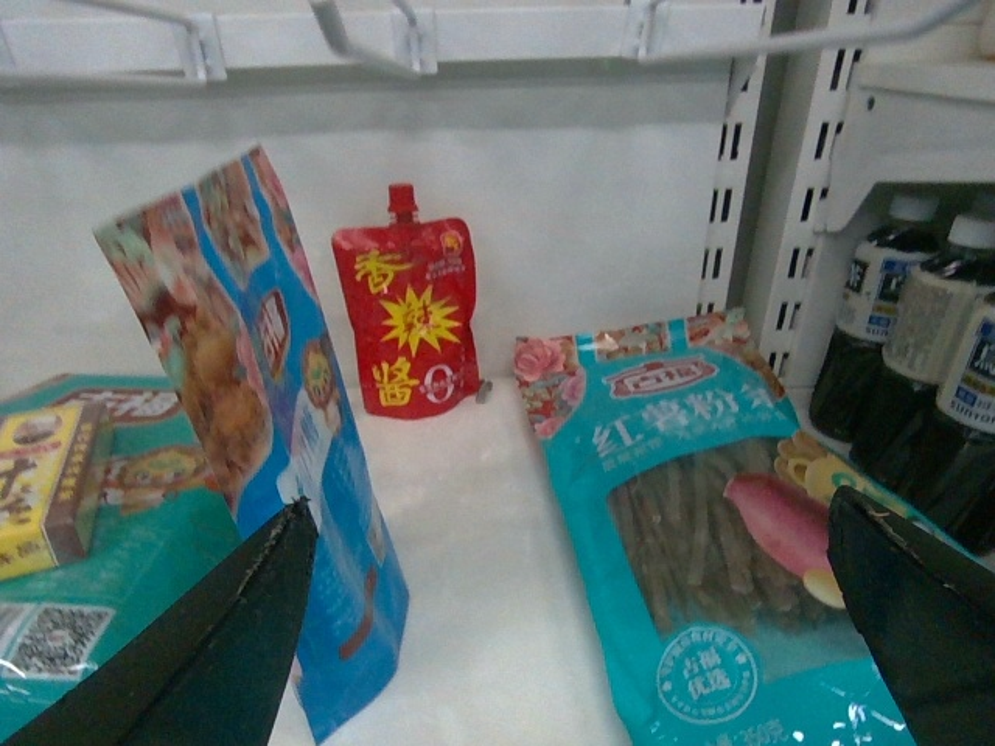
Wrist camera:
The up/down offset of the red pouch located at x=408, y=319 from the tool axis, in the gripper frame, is 4.8 inches down.
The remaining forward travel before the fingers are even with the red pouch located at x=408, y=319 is 13.9 inches.
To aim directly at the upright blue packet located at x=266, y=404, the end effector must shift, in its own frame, down.
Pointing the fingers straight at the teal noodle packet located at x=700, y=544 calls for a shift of 3.5 inches right and 6.4 inches down.
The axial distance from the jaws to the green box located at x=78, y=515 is 6.1 inches.
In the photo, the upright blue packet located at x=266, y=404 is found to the left of the gripper.
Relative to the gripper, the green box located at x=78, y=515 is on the left.
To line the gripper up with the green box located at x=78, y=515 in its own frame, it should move 8.6 inches left and 5.4 inches down.
